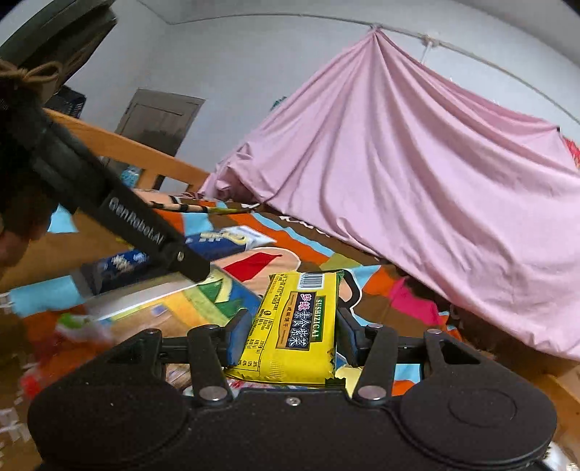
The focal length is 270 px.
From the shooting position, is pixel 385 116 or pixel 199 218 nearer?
pixel 199 218

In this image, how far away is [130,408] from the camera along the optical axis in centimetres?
4.4

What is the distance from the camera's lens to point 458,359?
0.236 feet

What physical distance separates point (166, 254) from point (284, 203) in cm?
72.3

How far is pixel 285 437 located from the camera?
0.142 feet

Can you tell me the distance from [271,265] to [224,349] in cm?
41.8

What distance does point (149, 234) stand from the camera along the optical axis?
3.81 inches

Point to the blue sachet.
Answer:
(217, 239)

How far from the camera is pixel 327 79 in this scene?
89.9 centimetres

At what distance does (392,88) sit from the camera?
788mm

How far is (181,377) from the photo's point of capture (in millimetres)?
231

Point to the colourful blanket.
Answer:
(380,286)

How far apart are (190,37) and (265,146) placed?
1.560m

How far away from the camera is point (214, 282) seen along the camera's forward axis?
45.0 cm

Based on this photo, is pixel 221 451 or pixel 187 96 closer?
pixel 221 451

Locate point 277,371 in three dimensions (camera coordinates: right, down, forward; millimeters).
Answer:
(-7, 53, 111)

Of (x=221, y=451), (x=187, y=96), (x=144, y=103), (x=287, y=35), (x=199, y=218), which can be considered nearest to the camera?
(x=221, y=451)

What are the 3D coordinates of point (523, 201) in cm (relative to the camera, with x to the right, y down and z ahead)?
(56.3, -11.9, 47.6)

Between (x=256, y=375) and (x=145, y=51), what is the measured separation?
254.7 centimetres
